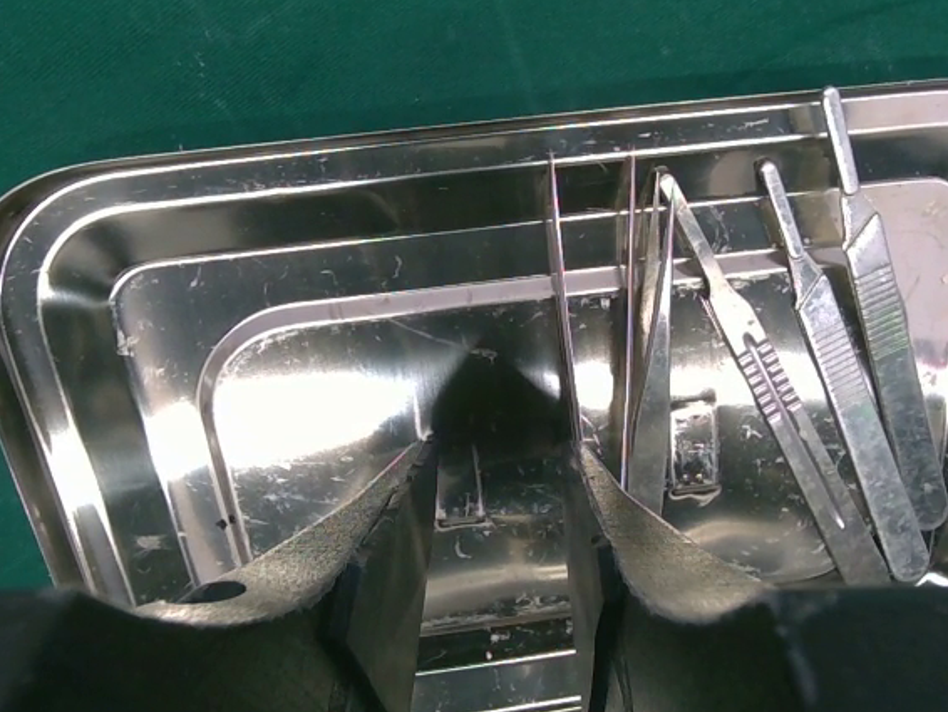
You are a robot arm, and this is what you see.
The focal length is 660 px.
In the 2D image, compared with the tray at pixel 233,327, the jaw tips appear lower.
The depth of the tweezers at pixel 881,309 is 15cm.
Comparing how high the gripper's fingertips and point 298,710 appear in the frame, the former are higher.
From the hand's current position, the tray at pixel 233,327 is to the left.
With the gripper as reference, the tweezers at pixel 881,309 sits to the right.
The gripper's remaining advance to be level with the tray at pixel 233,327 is 2cm.
